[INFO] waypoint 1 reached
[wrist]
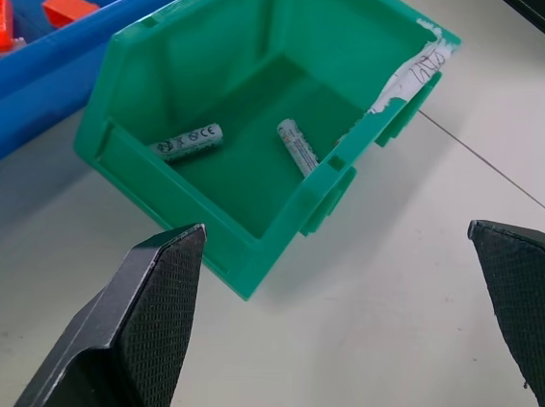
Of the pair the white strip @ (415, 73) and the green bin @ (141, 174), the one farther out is the white strip.
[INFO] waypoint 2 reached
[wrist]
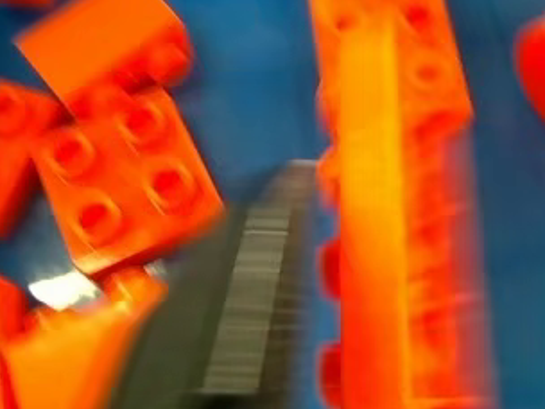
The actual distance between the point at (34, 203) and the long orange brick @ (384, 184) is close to 0.10 metres.
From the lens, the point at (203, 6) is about 0.19 metres away.
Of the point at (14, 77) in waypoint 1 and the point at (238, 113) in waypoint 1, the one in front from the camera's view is the point at (14, 77) in waypoint 1.
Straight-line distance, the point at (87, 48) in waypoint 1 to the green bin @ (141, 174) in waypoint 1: 0.08 metres.
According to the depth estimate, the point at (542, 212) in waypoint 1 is 0.29 metres from the camera.
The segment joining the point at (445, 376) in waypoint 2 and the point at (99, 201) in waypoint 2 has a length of 0.09 metres.
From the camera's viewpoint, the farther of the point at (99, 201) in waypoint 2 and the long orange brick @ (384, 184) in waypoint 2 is the point at (99, 201) in waypoint 2.
